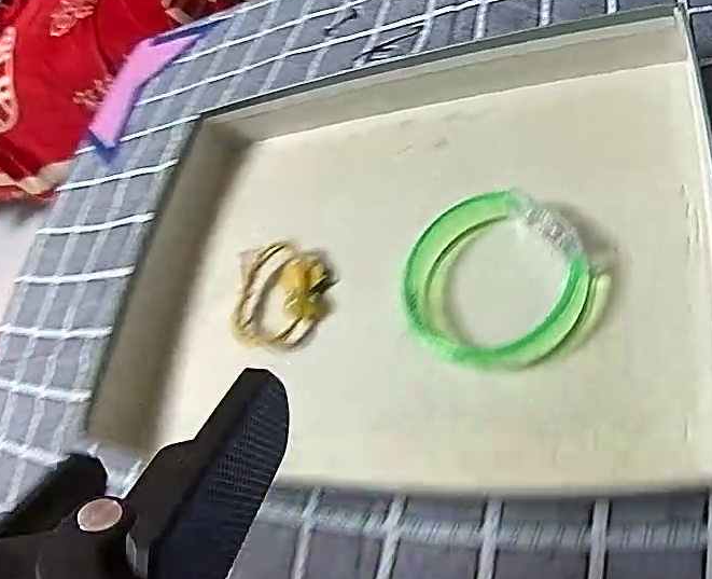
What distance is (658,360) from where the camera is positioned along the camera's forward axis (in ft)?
0.719

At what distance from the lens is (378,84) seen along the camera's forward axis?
0.341m

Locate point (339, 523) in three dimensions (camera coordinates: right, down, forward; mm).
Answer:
(-10, 94, 257)

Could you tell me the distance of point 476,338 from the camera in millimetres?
260

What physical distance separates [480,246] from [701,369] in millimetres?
109

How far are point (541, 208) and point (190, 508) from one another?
0.719ft

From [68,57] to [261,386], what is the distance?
1296mm

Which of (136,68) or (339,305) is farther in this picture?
(136,68)

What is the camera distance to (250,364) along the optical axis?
1.043 ft

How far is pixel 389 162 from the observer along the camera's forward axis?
33.6 centimetres

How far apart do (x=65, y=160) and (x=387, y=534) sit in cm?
147.3

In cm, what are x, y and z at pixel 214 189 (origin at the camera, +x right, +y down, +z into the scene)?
(-8.8, -5.9, 40.0)

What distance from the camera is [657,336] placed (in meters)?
0.223

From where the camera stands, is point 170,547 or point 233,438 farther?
point 233,438

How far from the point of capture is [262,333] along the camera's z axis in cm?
32.3

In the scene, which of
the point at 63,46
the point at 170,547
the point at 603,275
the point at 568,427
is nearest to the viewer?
the point at 170,547

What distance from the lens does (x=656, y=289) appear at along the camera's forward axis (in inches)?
9.13

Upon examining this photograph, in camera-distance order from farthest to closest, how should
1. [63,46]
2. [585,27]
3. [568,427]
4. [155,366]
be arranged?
[63,46] > [155,366] > [585,27] > [568,427]

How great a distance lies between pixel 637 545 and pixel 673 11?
226 mm

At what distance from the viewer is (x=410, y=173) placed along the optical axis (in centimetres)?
32.5

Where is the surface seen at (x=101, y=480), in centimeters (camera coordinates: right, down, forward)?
(-7.9, 5.8, 18.6)

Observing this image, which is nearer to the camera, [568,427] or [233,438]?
[233,438]

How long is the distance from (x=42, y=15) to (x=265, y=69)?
1.083m
